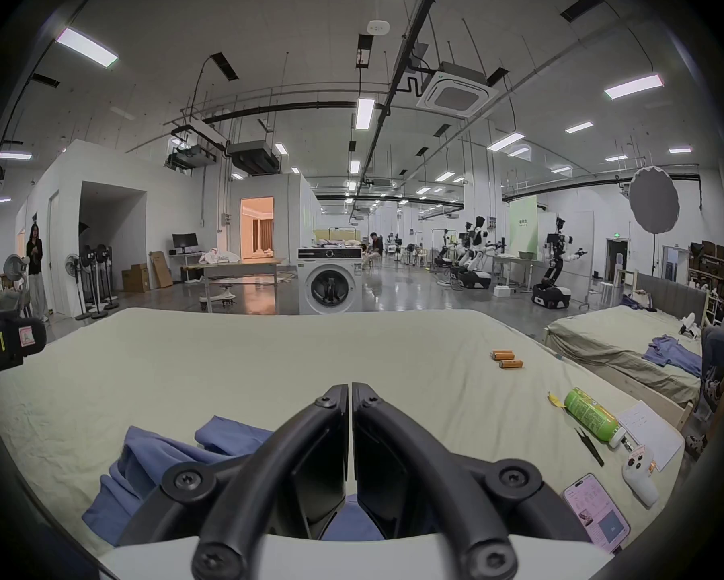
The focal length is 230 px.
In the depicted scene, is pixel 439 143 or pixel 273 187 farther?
pixel 439 143

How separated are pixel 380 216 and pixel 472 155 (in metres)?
3.823

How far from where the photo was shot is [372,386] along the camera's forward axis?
0.490 meters

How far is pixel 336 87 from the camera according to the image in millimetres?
3771

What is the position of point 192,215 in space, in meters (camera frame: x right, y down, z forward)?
(-4.918, -2.145, 5.209)

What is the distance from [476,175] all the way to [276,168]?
6115mm

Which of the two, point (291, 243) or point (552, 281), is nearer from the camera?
point (552, 281)

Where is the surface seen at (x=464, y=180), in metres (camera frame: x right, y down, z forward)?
(3.364, -3.552, 6.429)

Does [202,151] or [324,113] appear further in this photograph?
[324,113]

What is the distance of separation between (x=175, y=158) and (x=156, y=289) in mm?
3438

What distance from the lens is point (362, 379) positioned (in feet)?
1.701

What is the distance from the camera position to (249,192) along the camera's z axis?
20.109 feet

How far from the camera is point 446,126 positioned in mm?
6247

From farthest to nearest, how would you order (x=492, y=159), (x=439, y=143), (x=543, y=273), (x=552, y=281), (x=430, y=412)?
(x=439, y=143)
(x=492, y=159)
(x=543, y=273)
(x=552, y=281)
(x=430, y=412)

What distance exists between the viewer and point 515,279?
16.723 feet

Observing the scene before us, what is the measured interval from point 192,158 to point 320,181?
492.8 cm

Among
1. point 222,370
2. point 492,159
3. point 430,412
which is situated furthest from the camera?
point 492,159

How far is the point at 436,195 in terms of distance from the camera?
786.7cm

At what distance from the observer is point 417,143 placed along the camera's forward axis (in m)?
7.430

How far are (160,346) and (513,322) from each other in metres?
3.245

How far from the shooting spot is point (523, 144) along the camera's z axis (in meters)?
5.912

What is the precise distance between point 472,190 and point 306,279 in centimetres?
639.1

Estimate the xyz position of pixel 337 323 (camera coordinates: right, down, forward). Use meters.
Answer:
(-0.099, 0.132, 0.905)
